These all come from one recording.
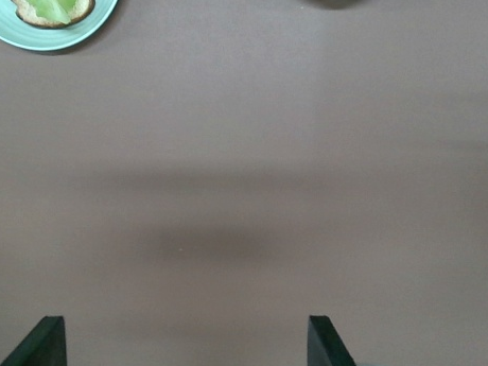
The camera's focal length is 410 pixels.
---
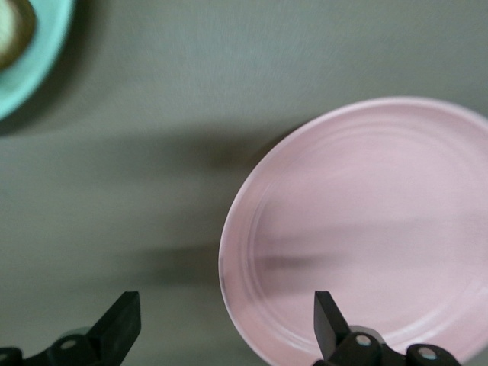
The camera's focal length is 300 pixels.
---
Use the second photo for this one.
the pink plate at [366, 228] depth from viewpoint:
0.193 meters
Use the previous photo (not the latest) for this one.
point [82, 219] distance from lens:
0.526 meters
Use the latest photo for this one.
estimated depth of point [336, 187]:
0.184 meters
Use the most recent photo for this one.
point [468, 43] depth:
0.171 meters
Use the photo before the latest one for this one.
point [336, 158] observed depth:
0.523 meters
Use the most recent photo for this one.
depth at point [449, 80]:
0.177 meters
